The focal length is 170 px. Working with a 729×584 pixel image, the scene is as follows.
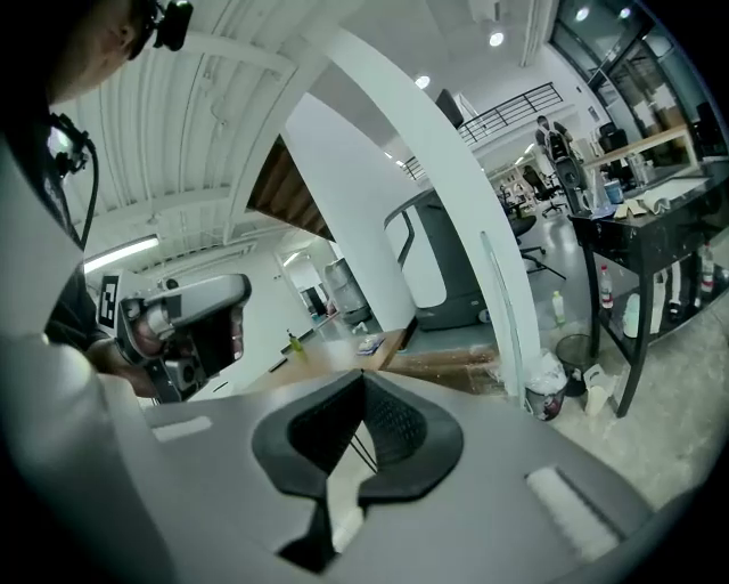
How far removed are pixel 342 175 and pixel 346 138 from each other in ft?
3.440

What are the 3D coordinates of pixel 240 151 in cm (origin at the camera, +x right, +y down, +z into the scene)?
(-129.4, -139.1, 128.7)

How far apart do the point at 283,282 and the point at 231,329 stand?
389.5 centimetres

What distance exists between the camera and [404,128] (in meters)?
0.597

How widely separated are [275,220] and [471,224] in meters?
3.462

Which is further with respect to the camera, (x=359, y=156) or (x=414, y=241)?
(x=359, y=156)

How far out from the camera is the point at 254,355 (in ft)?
9.092

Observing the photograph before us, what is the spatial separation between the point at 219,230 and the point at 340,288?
2.341m

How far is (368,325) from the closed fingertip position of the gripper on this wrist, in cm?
233.6

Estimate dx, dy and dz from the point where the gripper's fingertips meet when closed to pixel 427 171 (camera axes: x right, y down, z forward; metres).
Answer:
(0.274, -0.533, 0.526)

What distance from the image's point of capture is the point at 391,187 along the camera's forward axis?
250.4cm

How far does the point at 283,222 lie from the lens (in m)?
3.214

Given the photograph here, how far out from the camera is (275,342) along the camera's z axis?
3127 mm

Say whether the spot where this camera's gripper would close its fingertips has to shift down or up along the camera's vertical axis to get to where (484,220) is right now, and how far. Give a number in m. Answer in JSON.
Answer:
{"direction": "up", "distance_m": 0.310}

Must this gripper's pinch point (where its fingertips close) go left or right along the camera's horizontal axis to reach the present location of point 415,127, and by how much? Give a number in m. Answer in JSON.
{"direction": "right", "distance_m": 0.224}

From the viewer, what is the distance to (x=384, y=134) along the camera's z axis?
16.409 ft

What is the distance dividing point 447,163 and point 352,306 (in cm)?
236.3

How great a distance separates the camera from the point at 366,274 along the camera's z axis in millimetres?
1360

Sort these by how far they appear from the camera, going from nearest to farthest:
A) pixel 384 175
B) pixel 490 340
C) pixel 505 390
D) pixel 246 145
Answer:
pixel 505 390 < pixel 490 340 < pixel 246 145 < pixel 384 175

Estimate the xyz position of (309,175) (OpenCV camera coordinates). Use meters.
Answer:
(-0.464, -0.911, 1.256)

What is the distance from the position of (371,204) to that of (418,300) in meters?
1.155

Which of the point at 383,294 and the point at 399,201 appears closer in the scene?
the point at 383,294

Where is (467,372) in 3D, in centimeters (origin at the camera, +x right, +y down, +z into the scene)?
(59.8, 51.3, 85.3)

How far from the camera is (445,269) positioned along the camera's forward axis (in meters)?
1.145

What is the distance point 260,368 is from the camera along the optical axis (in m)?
2.757

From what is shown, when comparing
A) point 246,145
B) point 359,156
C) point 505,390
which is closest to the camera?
point 505,390
